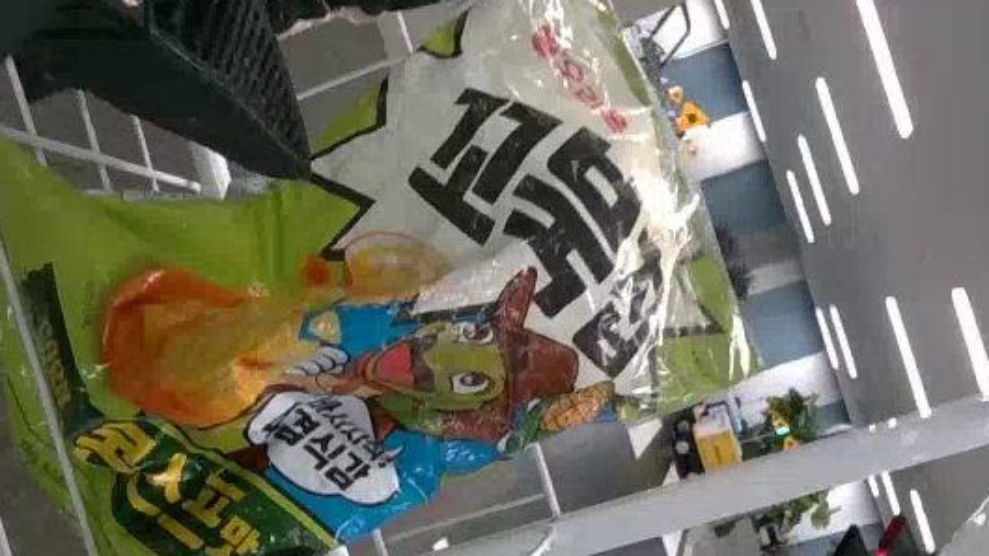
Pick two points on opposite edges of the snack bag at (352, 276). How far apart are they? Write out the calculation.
True size ≈ 19.7 cm
Opposite edges: (52, 387), (679, 156)
Size in the image = √((679 − 52)² + (387 − 156)²) = 668 px
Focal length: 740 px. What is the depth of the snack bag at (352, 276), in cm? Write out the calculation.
Distance = focal length × true size ÷ size in the image = 740 × 19.7 ÷ 668 = 21.8 cm
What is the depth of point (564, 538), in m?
0.281
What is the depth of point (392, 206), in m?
0.229
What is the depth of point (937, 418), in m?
0.262
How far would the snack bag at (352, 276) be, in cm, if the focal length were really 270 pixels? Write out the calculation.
Distance = focal length × true size ÷ size in the image = 270 × 19.7 ÷ 668 = 8.0 cm
